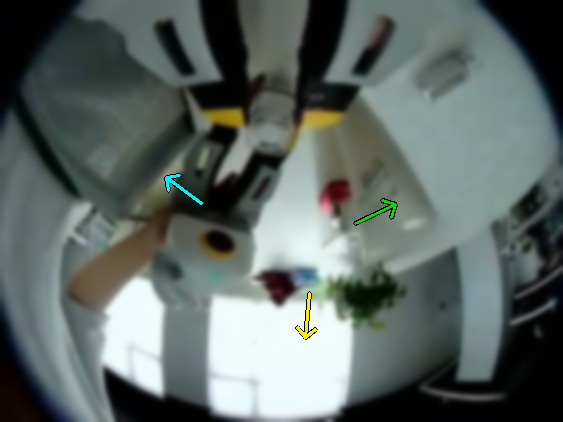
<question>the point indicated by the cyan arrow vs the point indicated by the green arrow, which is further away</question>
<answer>point indicated by the cyan arrow</answer>
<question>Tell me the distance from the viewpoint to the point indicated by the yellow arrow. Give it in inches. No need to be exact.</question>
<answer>76</answer>
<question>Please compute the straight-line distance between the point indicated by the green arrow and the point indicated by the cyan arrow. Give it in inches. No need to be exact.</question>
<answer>74</answer>
